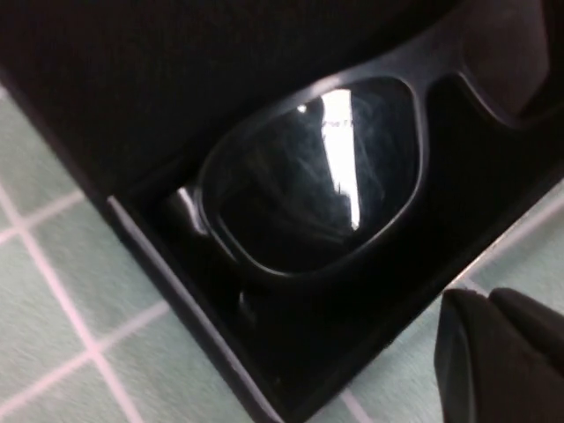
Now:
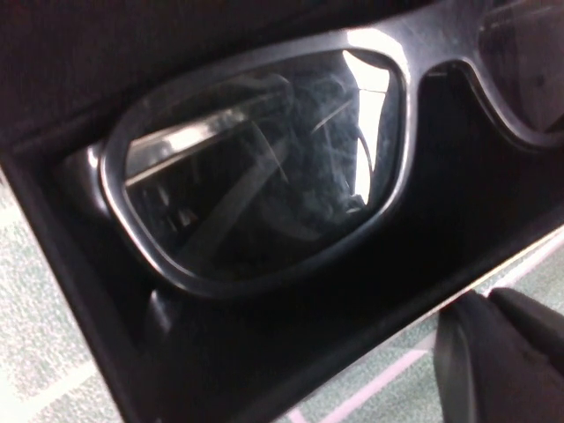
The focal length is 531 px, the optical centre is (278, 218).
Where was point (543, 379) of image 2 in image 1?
on the gripper
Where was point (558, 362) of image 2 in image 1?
on the gripper
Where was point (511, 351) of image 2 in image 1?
on the gripper
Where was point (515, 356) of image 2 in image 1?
on the gripper
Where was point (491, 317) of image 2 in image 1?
on the gripper
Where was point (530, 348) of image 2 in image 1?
on the gripper
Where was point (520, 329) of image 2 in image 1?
on the gripper
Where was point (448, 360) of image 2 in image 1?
on the gripper
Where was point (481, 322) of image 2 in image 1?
on the gripper
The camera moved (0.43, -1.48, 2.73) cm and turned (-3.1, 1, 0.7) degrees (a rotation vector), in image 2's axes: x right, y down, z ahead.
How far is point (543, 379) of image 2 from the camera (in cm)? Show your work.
Same point in image 1: it moves with the camera, so can't triangulate
Estimated depth: about 7.8 cm
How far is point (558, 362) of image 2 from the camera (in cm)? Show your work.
Same point in image 1: it moves with the camera, so can't triangulate
Estimated depth: about 8.3 cm
